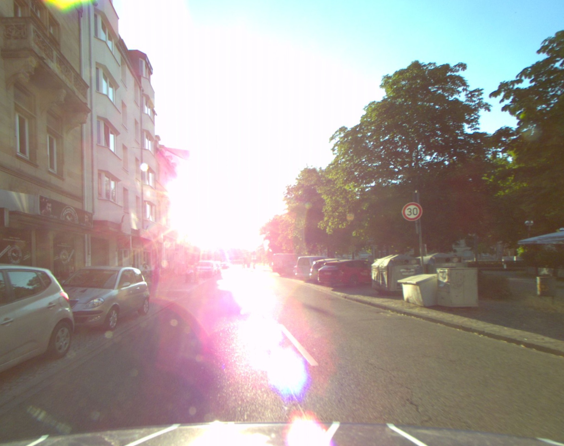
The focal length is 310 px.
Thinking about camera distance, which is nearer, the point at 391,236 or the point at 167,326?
the point at 167,326

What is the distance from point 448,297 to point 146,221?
20.3 meters

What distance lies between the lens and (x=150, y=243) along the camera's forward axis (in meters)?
23.4

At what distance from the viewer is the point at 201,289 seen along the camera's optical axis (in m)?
18.9

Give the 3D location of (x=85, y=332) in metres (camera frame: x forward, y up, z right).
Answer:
(5.94, -2.35, -4.30)

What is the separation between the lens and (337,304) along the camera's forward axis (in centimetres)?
1171

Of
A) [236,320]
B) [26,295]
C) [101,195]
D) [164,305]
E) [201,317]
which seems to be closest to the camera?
[26,295]

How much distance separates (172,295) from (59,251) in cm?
573

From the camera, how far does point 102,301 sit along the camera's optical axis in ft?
20.7

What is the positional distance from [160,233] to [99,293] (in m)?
17.7

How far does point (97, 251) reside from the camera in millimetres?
16892

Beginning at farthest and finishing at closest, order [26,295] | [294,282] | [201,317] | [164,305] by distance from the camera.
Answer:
1. [294,282]
2. [164,305]
3. [201,317]
4. [26,295]

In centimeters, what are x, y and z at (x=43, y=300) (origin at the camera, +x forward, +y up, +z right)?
(429, -120, -380)

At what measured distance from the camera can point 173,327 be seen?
303 inches

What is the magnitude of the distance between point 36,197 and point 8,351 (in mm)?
9129

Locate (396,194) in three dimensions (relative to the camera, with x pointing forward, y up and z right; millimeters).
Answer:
(14798, 1141, 4750)

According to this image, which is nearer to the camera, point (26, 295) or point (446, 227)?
point (26, 295)

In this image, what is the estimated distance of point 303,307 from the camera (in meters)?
10.9

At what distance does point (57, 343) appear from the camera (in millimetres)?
4365

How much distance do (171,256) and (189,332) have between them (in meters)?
26.7

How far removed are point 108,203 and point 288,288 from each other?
11.1 m

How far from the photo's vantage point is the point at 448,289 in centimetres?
874

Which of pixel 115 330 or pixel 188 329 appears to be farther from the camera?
pixel 188 329
